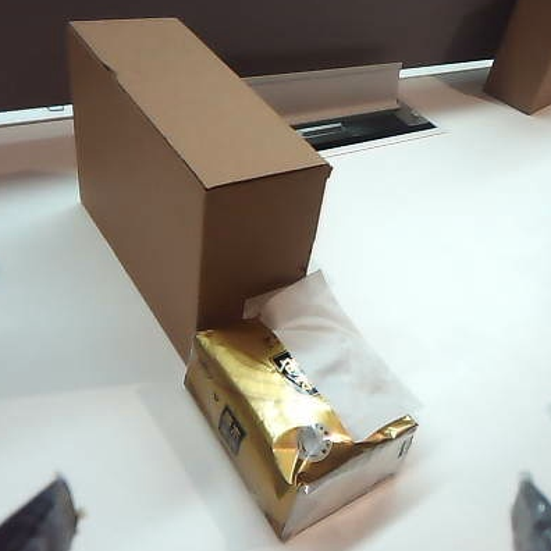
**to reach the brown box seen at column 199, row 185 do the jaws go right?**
no

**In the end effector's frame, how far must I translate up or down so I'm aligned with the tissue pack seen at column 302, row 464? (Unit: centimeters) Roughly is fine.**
down: 21

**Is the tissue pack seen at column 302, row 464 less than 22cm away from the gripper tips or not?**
no

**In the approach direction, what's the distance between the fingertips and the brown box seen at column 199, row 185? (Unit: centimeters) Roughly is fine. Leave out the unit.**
28

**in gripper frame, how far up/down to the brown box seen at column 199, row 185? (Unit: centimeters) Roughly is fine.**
down: 7

